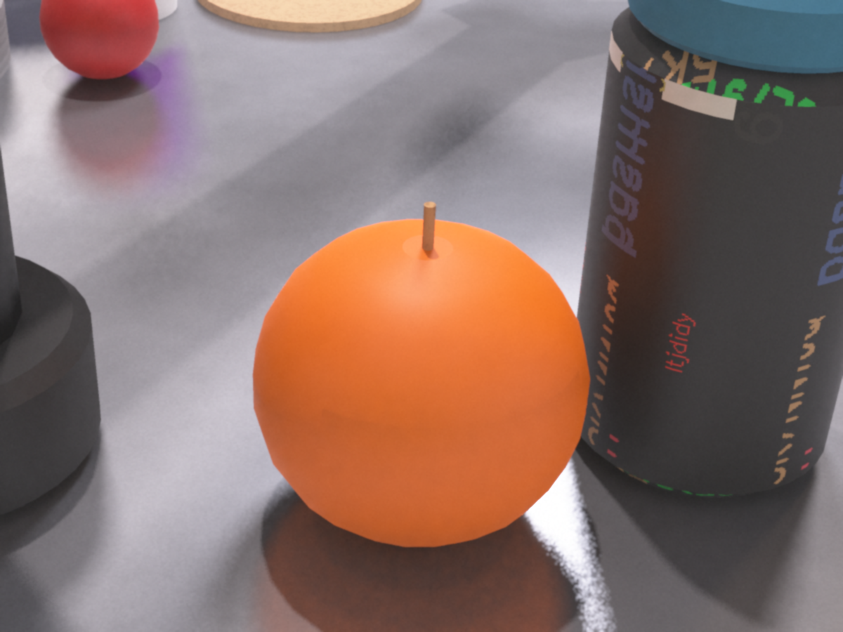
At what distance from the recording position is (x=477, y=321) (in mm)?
284

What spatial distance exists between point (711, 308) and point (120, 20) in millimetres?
280

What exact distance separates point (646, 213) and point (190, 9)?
1.116 feet

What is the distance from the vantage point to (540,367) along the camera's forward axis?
0.288 m

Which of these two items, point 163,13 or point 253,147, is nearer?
point 253,147

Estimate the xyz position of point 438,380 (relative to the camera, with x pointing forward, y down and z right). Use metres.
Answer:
(0.279, 0.013, 0.003)

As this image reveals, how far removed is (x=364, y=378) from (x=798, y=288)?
0.096 m

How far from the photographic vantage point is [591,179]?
18.76 inches

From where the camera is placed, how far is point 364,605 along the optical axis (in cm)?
30.4

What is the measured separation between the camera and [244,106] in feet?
1.684

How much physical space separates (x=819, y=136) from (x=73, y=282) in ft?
0.724

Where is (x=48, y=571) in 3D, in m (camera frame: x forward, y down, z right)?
(0.308, 0.056, -0.081)

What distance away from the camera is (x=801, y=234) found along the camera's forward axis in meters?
0.294

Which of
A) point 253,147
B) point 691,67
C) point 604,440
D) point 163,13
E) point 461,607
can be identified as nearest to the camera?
point 691,67

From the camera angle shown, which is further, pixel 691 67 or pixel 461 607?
pixel 461 607

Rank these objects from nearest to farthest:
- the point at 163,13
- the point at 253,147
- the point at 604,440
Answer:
the point at 604,440 → the point at 253,147 → the point at 163,13

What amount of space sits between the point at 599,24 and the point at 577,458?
0.969 ft

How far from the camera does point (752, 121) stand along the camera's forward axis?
28.0cm

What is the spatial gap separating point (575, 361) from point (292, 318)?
0.197 ft

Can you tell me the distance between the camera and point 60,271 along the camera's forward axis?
0.413 m

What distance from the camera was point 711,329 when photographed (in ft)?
1.007

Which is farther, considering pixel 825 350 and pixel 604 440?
pixel 604 440

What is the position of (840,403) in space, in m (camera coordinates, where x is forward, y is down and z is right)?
(0.374, 0.023, 0.111)
